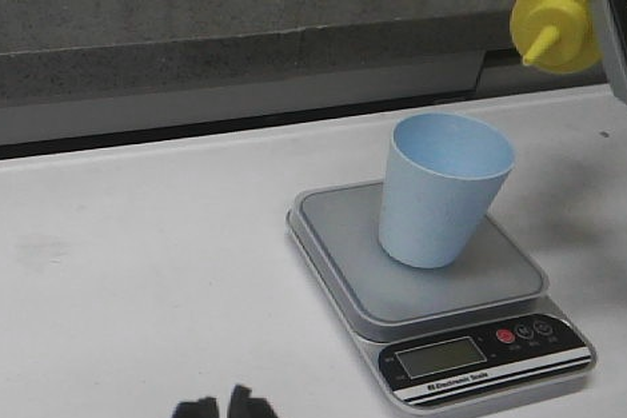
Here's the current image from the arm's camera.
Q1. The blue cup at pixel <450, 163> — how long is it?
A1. ~100mm

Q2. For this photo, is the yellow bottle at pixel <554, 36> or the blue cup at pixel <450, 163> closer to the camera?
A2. The yellow bottle

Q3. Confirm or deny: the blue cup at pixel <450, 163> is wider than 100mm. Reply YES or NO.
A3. NO

